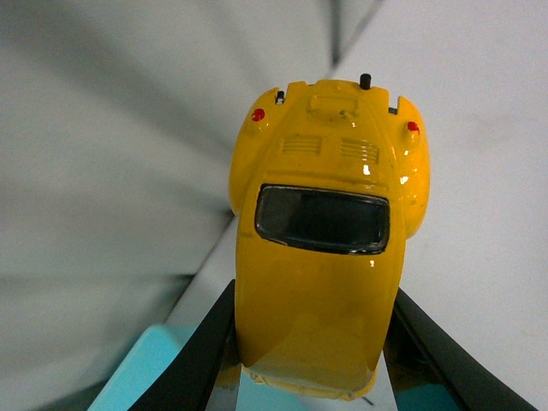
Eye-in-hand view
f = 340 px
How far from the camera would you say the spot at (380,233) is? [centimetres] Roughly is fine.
Approx. 7 centimetres
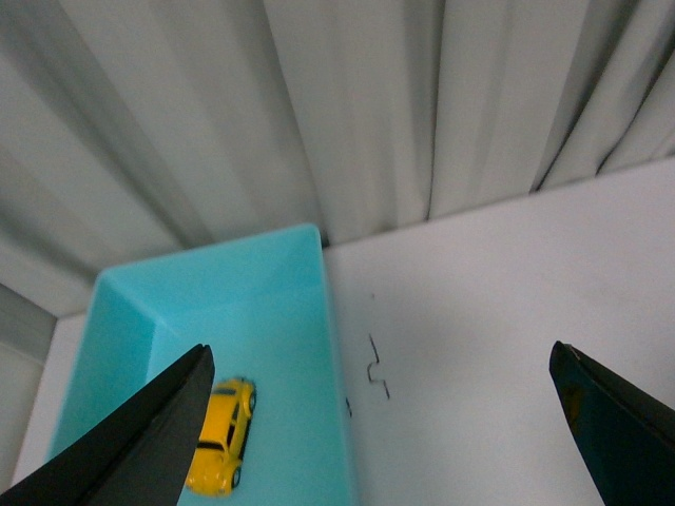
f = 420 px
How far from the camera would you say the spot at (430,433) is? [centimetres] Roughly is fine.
Approx. 39 centimetres
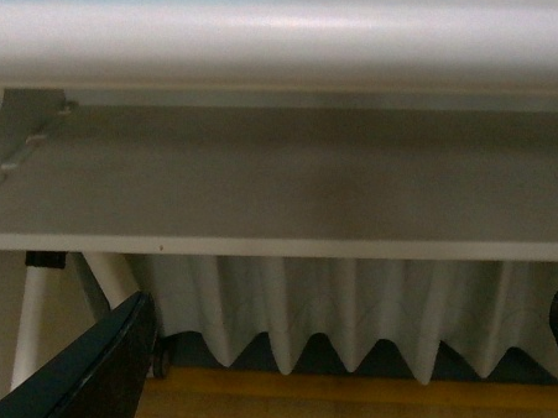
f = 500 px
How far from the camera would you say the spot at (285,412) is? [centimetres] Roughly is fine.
Approx. 86 centimetres
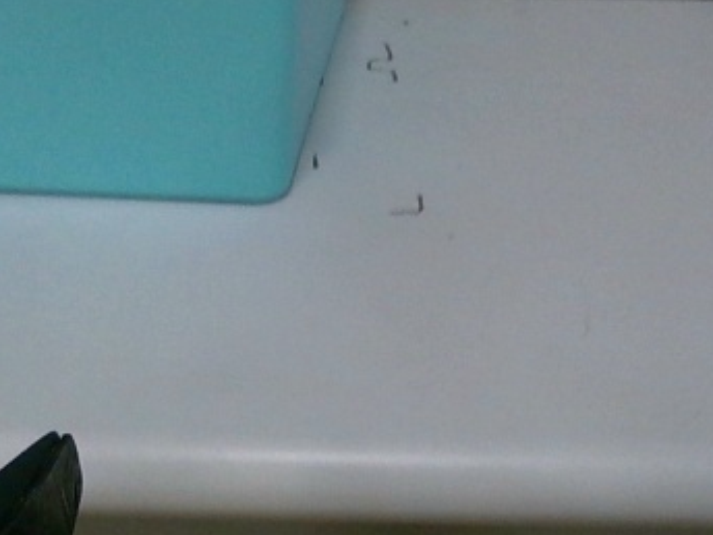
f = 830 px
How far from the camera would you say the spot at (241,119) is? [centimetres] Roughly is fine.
Approx. 33 centimetres
